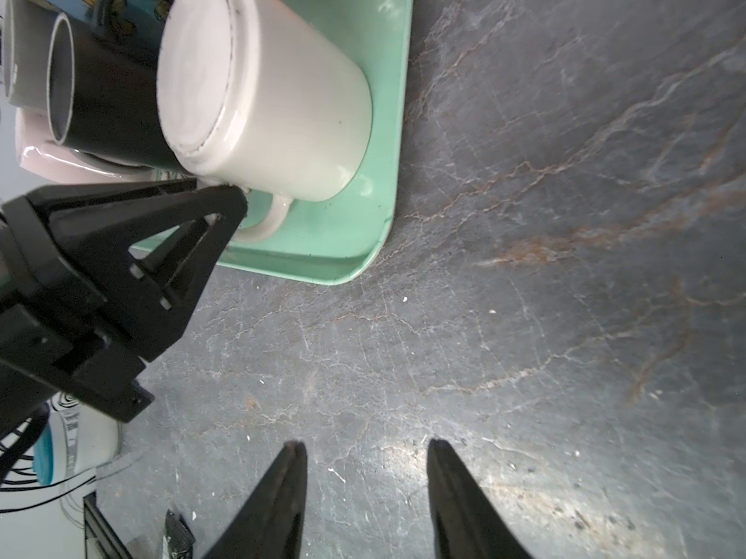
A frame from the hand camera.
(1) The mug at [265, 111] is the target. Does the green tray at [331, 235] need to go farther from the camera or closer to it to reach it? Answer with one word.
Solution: Closer
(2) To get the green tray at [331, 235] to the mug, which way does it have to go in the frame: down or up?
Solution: Up
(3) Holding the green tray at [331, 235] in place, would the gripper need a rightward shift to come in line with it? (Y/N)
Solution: N
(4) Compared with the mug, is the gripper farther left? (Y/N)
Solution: N
